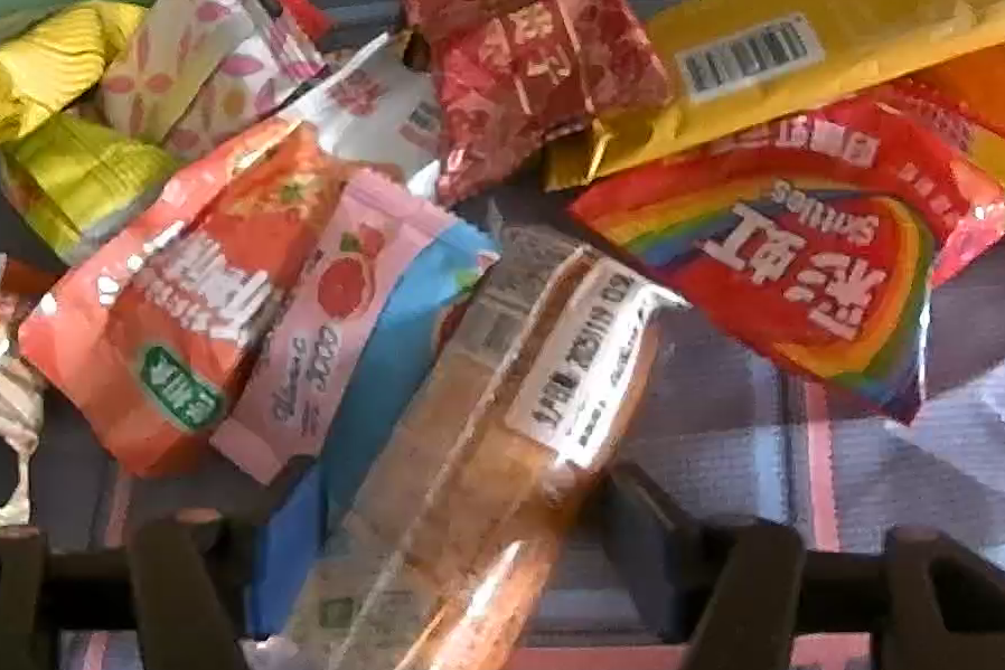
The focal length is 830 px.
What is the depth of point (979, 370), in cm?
15.6
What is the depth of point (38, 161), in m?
0.191
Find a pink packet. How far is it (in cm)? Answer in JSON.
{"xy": [377, 230], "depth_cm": 17.5}
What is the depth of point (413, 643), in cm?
12.1
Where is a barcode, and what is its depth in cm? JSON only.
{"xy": [769, 48], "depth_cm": 16.4}
